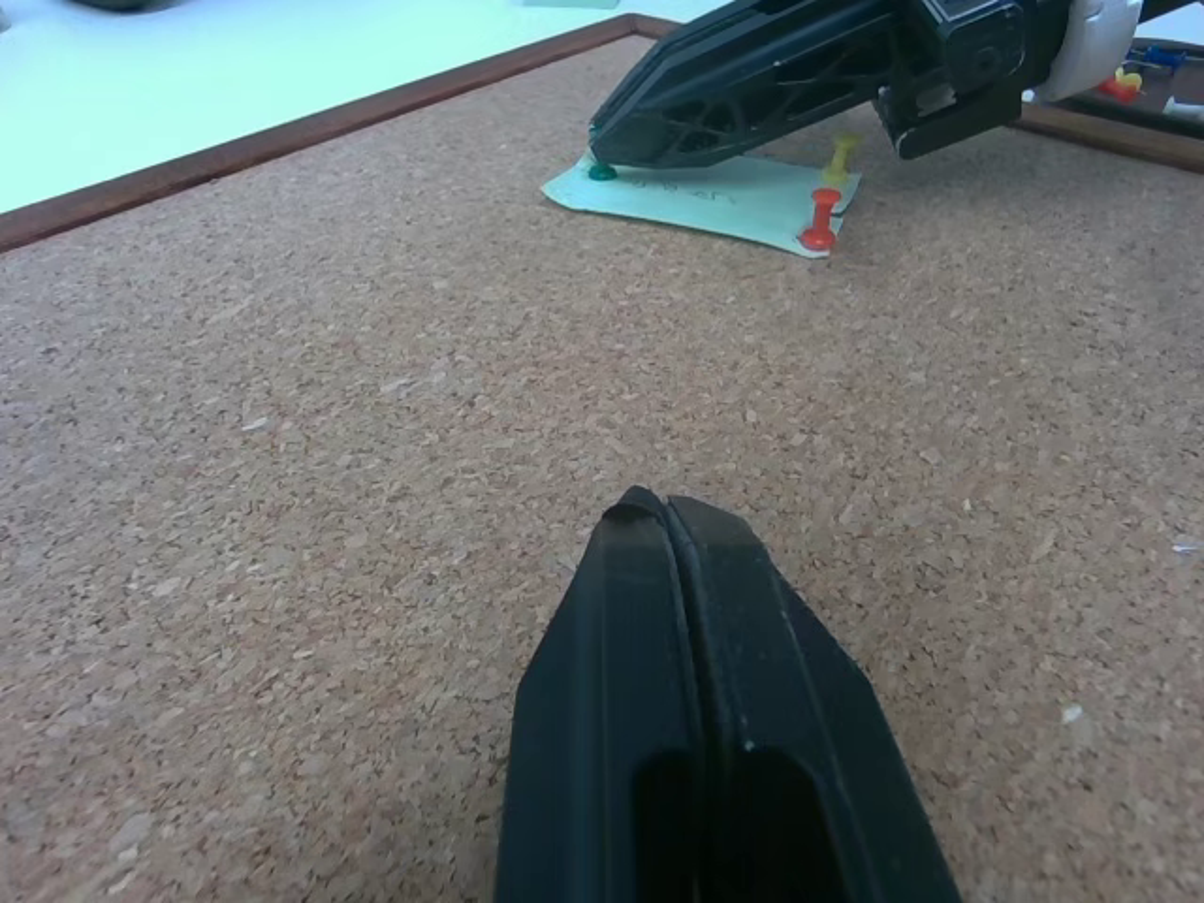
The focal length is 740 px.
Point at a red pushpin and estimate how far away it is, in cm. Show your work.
Pixel: (817, 239)
Edge pixels: (815, 251), (823, 189)
Size in the image = √((823 − 815)² + (251 − 189)²) = 63 px
Real size ≈ 1.4 cm
Distance = focal length × real size / size in the image = 740 × 1.4 / 63 = 16.4 cm
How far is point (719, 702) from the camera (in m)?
0.061
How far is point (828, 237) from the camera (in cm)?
17.8
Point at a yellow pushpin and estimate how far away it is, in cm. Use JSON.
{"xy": [834, 174], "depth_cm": 20.3}
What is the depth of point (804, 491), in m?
0.121
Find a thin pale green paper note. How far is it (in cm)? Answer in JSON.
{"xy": [755, 198], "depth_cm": 19.5}
